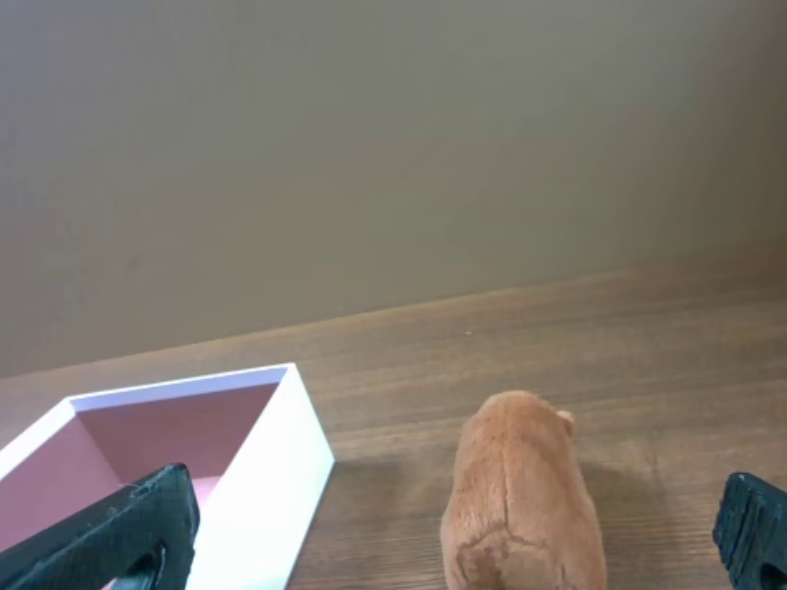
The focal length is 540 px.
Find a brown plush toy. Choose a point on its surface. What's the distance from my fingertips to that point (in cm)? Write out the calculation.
Where the fingertips would meet: pixel (465, 492), depth ≈ 9.5 cm
Brown plush toy: pixel (521, 528), depth ≈ 24.3 cm
Ahead = object depth - fingertip depth = 24.3 - 9.5 = 14.8 cm
Right of the fingertips ≈ 2.5 cm
Down from the fingertips ≈ 7.1 cm
Straight-line distance = √(ahead² + right² + down²) = √(14.8² + 2.5² + 7.1²) = 16.6 cm
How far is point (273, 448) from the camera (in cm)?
32.0
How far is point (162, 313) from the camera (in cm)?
66.3
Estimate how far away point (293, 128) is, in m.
0.558
